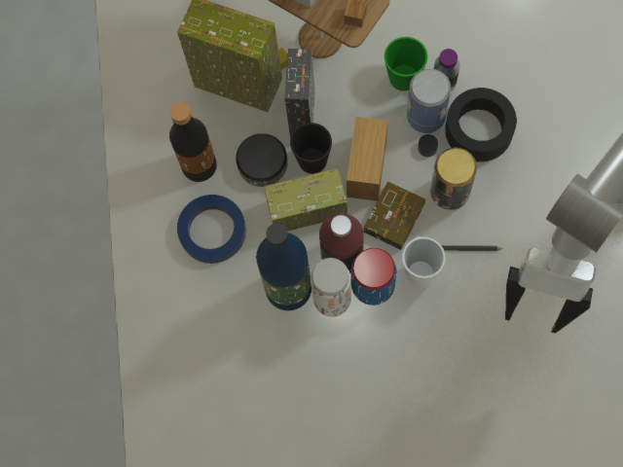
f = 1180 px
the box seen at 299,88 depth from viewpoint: 1.85 metres.
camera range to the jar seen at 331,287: 1.78 metres.
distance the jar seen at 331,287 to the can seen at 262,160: 0.30 metres.
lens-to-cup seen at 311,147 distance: 1.99 metres.
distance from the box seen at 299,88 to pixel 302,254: 0.28 metres.
